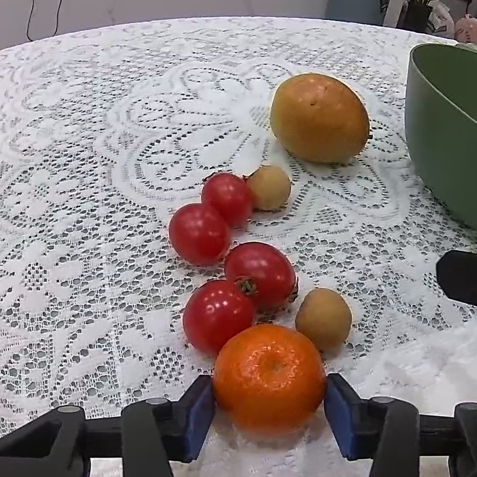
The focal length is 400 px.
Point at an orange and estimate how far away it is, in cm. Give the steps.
Pixel: (269, 374)
Edge pixels: (212, 378), (324, 378)
Size in the image = 324 - 212 = 112 px
True size: about 4.0 cm
Distance from the camera = focal length * true size / size in the image = 400 * 4.0 / 112 = 14.3 cm
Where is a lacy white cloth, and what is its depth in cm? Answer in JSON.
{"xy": [11, 276], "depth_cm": 18.7}
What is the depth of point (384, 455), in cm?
7.6
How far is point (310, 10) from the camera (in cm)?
146.1
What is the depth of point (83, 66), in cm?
33.6
